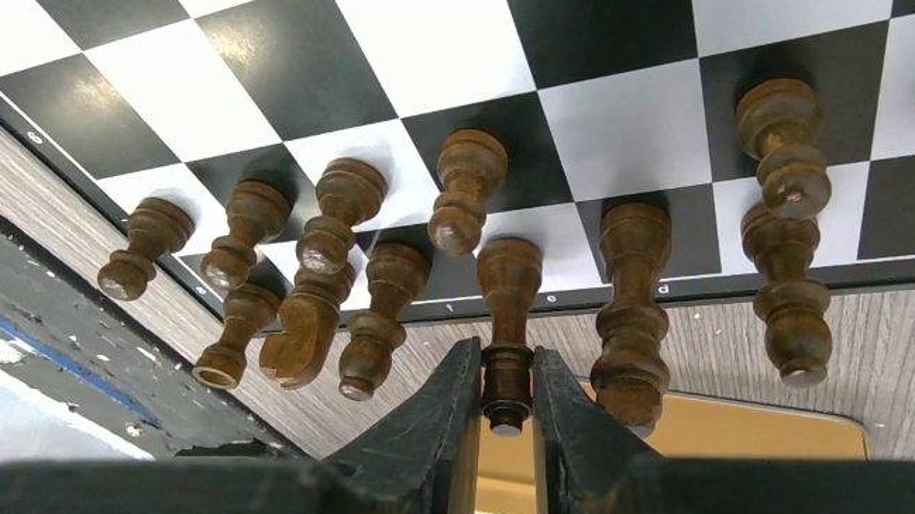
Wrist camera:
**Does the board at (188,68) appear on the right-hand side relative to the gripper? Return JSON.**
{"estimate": false}

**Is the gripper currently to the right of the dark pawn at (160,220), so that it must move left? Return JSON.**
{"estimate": true}

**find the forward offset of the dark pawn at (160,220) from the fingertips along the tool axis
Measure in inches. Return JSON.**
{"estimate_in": 1.4}

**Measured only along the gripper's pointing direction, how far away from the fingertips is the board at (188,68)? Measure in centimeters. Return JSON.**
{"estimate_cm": 3.7}

